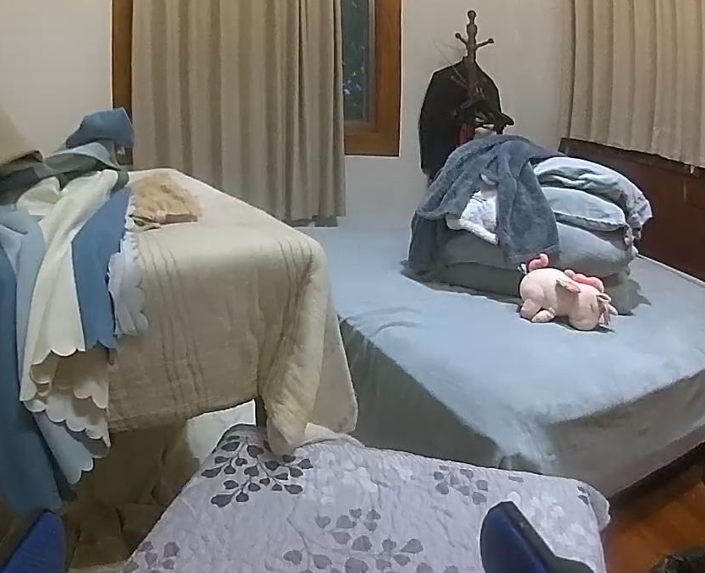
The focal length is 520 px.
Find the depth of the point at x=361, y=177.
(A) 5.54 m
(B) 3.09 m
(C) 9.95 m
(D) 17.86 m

(B)

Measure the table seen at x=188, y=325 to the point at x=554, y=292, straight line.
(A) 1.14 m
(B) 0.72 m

(A)

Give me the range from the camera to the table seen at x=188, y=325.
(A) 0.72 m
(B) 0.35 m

(A)

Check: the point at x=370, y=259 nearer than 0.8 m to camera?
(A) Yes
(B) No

(B)

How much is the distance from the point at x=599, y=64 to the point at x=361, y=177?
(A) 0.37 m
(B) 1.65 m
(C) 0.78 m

(B)

